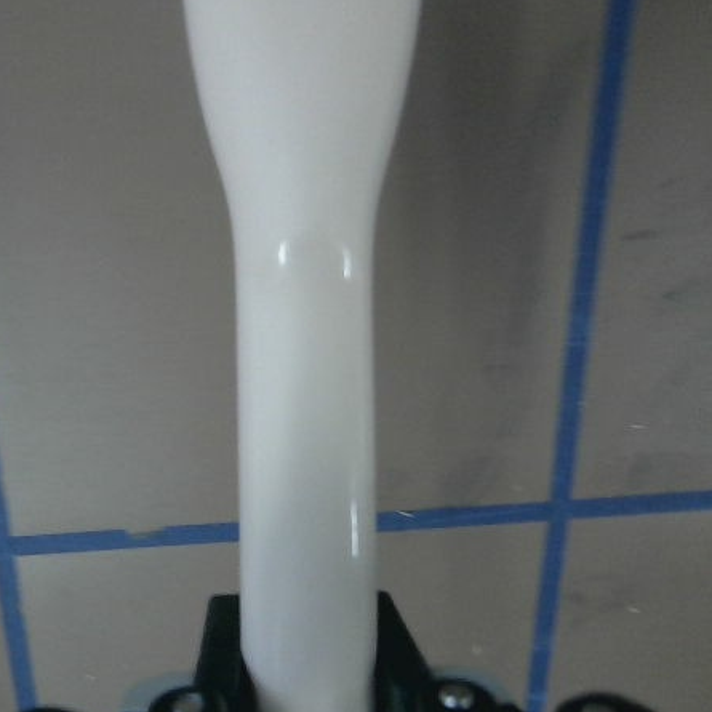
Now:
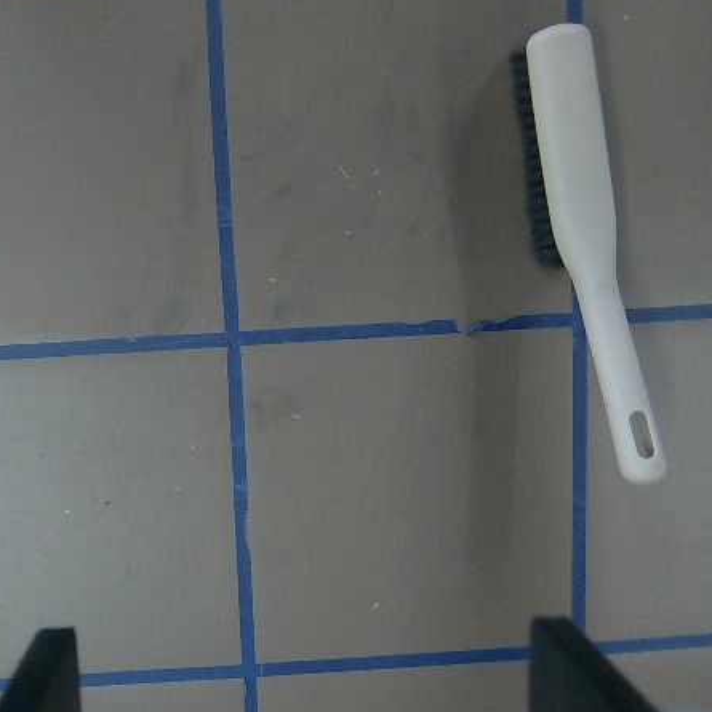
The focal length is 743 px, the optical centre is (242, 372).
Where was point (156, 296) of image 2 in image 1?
[450, 451]
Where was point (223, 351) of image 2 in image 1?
[541, 527]
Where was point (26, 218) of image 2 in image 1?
hidden
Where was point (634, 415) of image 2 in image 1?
out of view
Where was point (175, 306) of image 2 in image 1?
[478, 465]
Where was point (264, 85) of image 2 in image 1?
[686, 111]
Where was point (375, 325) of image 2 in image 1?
out of view
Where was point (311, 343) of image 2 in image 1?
[676, 514]
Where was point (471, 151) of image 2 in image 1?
out of view
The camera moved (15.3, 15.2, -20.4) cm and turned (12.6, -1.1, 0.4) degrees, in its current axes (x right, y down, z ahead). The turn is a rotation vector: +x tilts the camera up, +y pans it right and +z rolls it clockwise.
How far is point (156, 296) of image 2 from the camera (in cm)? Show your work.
In image 1: (450, 451)
Lens distortion: small
Without the rotation = (450, 451) rotated by (-12.6, 1.1, -0.4) degrees = (477, 622)
Shift in y = 622 − 296 = 326 px
Pixels from centre = 622 − 372 = 250 px
Depth = (focal length × move down − pixels from centre × move ahead) / shift = (743 × 15.2 − 250 × (-20.4)) / 326 = (11293.6 − (-5100)) / 326 = 16393.6 / 326 = 50.3 cm
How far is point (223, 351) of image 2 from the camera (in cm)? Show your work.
In image 1: (541, 527)
Lens distortion: small
Without the rotation = (541, 527) rotated by (-12.6, 1.1, -0.4) degrees = (583, 709)
Shift in x = 583 − 223 = 360 px
Pixels from centre = 583 − 242 = 341 px
Depth = (focal length × move right − pixels from centre × move ahead) / shift = (743 × 15.3 − 341 × (-20.4)) / 360 = (11367.9 − (-6956.4)) / 360 = 18324.3 / 360 = 50.9 cm
